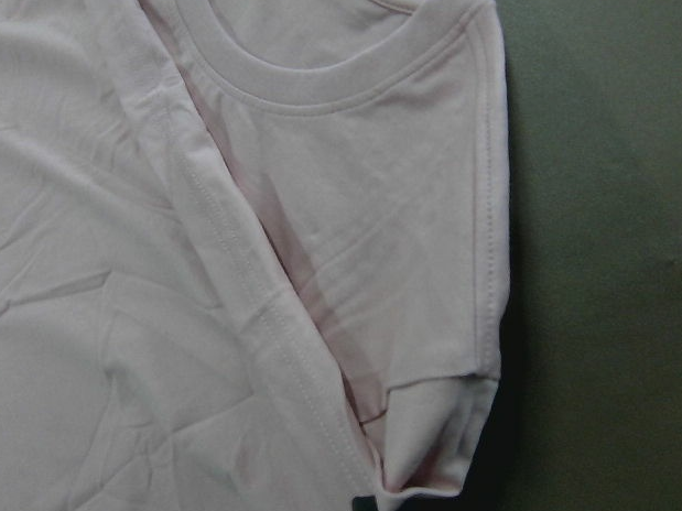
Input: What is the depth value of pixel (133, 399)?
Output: Maybe 23.8 centimetres.
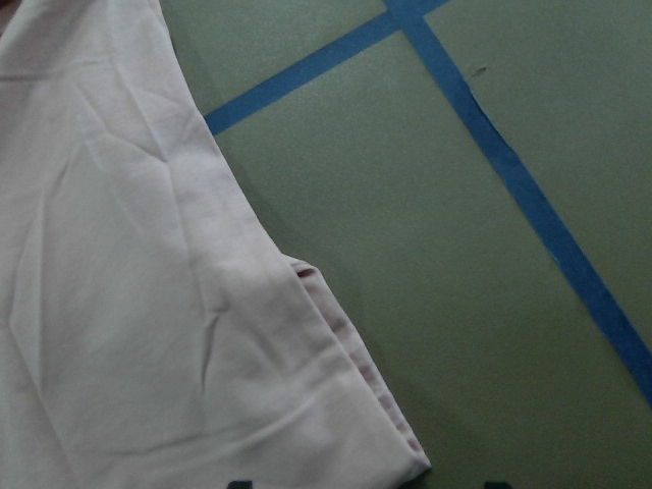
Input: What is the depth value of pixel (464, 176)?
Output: Maybe 17.5 centimetres.
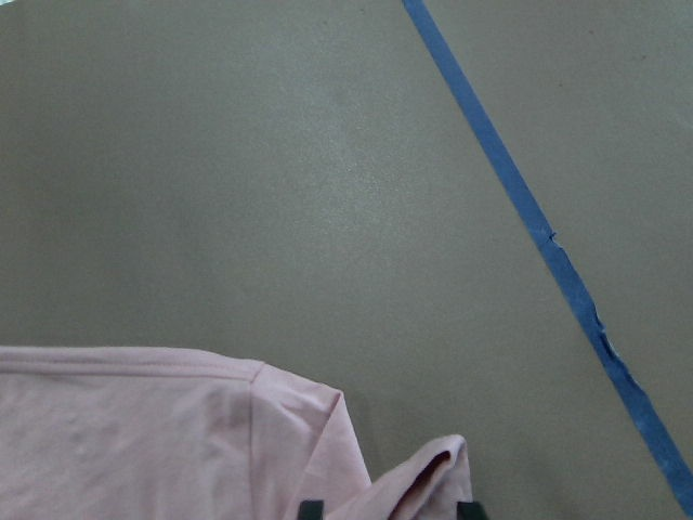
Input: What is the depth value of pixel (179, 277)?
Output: Maybe 21.4 centimetres.
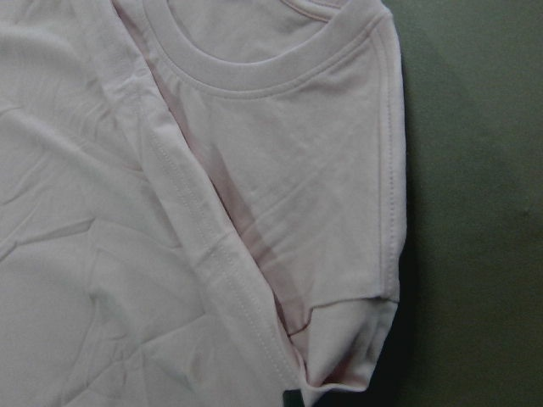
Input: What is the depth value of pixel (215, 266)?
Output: Maybe 20.4 centimetres.
